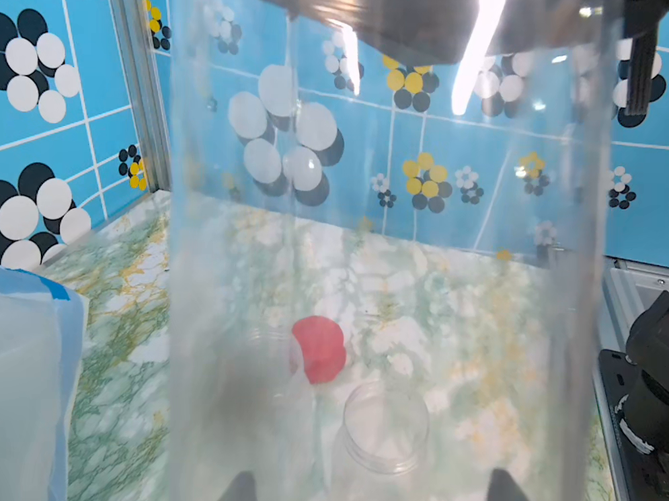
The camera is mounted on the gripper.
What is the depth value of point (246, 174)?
about 9.6 centimeters
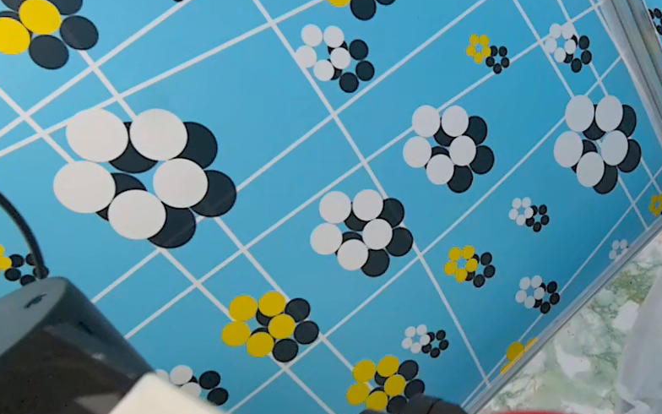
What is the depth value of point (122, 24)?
about 60.2 centimeters
